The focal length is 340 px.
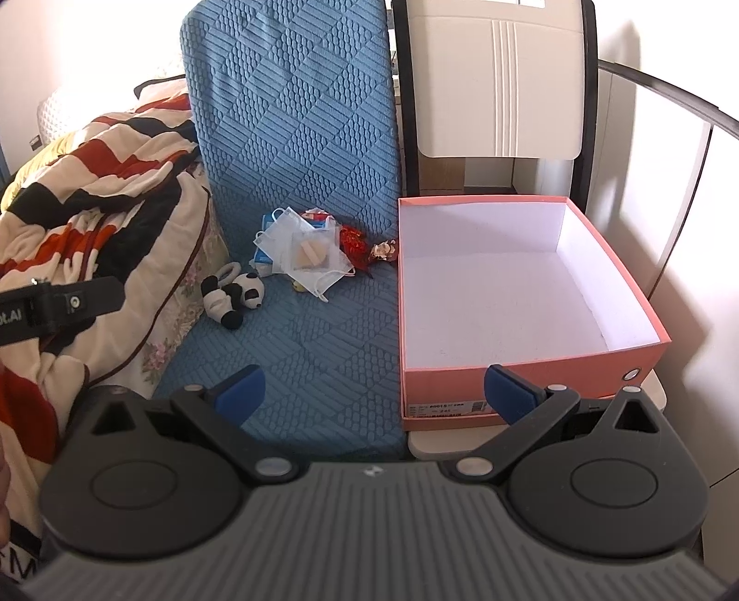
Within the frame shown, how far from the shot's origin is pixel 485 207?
0.525 m

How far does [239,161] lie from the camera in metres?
0.519

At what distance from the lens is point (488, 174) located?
1.332 m

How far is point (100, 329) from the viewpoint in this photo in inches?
14.60

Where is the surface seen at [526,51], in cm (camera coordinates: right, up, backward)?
(22.1, 34.7, -37.8)

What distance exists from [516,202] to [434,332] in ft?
0.821

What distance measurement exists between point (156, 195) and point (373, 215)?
0.407m

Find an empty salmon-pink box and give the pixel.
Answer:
(523, 371)

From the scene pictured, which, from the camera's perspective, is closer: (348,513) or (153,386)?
(348,513)

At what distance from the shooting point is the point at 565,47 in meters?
0.359

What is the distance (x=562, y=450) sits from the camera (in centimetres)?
5.6

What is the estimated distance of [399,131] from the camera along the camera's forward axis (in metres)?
0.489

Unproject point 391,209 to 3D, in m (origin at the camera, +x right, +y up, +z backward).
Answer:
(0.025, 0.128, -0.543)

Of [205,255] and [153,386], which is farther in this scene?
[205,255]

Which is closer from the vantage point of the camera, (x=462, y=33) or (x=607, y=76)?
(x=462, y=33)

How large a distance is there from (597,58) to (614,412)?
1.815 ft

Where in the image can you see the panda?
[233,296]

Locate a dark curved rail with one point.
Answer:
[669, 93]

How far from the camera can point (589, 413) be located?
74 millimetres

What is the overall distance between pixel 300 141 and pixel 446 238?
0.284 metres
